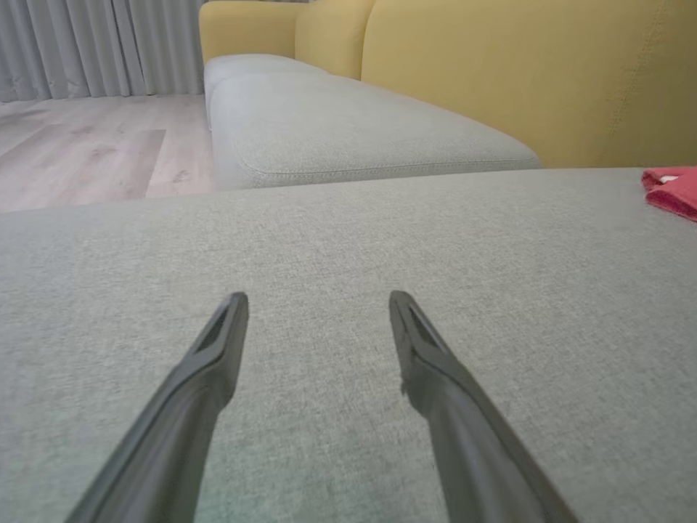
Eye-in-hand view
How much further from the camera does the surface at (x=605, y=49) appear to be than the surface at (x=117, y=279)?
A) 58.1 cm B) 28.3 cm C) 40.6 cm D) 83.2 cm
C

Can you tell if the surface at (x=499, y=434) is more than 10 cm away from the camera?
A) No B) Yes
A

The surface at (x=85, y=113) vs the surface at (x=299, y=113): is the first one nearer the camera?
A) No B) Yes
A

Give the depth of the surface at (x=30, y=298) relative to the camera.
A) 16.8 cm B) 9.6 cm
A

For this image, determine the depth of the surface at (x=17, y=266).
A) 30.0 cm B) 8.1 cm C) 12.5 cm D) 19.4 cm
D

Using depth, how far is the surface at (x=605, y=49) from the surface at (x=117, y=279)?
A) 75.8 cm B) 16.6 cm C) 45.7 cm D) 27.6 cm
A

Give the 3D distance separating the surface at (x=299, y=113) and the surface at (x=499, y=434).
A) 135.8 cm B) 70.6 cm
B

